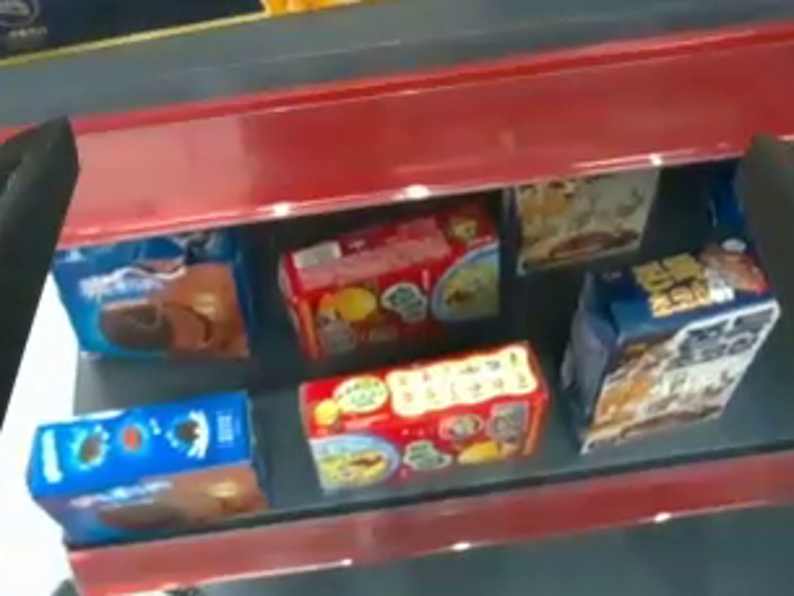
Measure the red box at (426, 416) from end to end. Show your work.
Physical size ≈ 14.8 cm
Edges: (309, 439), (547, 394)
Size in the image = √((547 - 309)² + (439 - 394)²) = 242 px
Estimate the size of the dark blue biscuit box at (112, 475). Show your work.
Physical size ≈ 13.6 cm
Edges: (29, 490), (253, 451)
Size in the image = √((253 - 29)² + (490 - 451)²) = 227 px
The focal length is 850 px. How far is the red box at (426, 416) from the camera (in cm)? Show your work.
Depth = focal length × physical size / size in the image = 850 × 14.8 / 242 = 52.0 cm
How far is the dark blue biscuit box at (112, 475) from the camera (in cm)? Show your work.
Depth = focal length × physical size / size in the image = 850 × 13.6 / 227 = 50.9 cm
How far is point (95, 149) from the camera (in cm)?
24.4
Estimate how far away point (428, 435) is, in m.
0.531
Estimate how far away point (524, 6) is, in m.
0.251
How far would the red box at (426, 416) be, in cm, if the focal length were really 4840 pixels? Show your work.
Depth = focal length × physical size / size in the image = 4840 × 14.8 / 242 = 296.0 cm
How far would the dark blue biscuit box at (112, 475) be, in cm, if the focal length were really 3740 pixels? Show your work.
Depth = focal length × physical size / size in the image = 3740 × 13.6 / 227 = 224.1 cm
